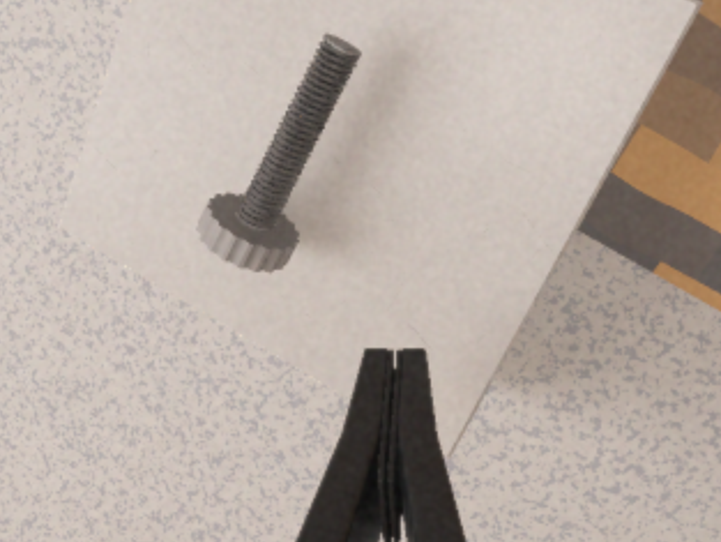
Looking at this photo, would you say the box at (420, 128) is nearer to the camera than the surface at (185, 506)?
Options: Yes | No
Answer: Yes
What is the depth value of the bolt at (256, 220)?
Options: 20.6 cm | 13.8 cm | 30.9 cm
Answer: 13.8 cm
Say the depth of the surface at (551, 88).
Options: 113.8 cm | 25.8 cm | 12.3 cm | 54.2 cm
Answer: 12.3 cm
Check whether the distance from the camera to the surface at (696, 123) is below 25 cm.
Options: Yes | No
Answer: Yes
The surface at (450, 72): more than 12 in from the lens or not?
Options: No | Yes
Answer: No
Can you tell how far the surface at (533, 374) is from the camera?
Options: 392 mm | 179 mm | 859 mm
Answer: 179 mm
